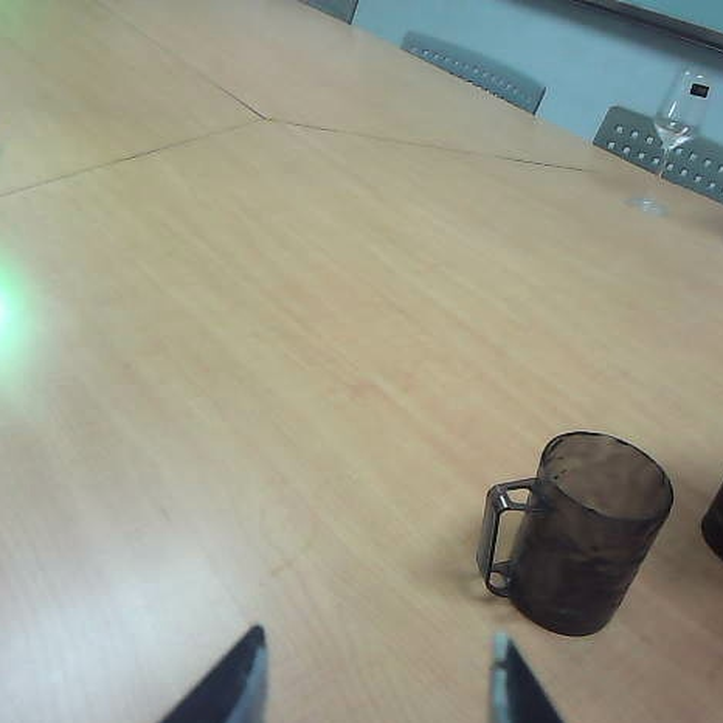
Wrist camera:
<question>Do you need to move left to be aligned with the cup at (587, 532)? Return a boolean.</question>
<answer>False</answer>
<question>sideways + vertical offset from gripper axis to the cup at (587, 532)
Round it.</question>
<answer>It's 9cm to the right and 7cm down in the gripper's frame.</answer>
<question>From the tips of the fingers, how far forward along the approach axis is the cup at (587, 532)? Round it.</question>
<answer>I'd say 14cm.</answer>
